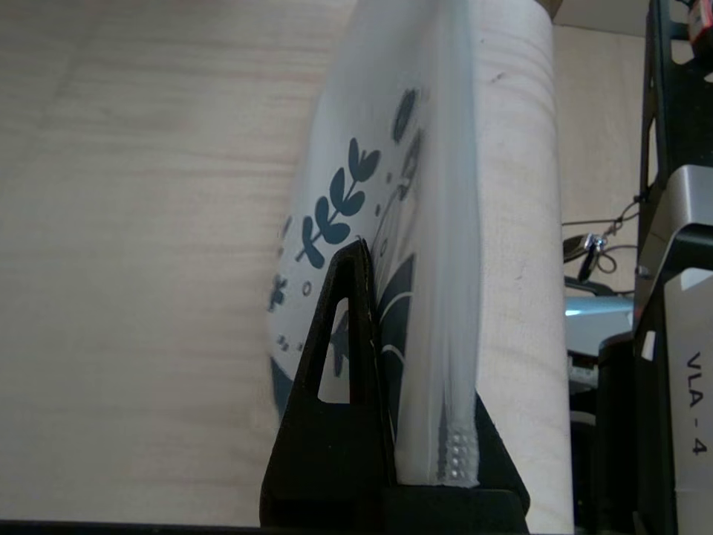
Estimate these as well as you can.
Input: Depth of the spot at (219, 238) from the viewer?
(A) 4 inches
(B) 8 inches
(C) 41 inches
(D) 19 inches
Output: (B)
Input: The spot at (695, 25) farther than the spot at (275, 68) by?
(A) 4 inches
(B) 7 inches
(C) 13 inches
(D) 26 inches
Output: (B)
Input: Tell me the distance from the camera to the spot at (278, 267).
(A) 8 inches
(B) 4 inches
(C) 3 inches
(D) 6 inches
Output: (A)
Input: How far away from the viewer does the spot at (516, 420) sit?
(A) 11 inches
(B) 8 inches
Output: (B)
